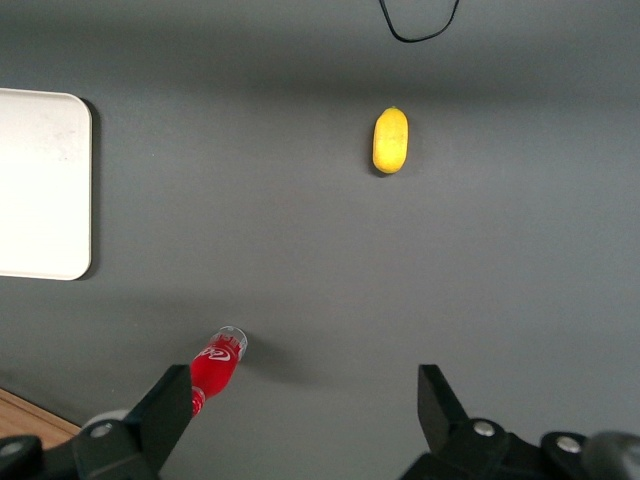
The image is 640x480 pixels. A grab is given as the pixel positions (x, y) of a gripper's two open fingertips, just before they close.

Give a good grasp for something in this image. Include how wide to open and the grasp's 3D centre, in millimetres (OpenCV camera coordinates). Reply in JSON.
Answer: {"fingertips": [[364, 141], [410, 142]], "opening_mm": 65, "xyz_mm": [89, -140, 545]}

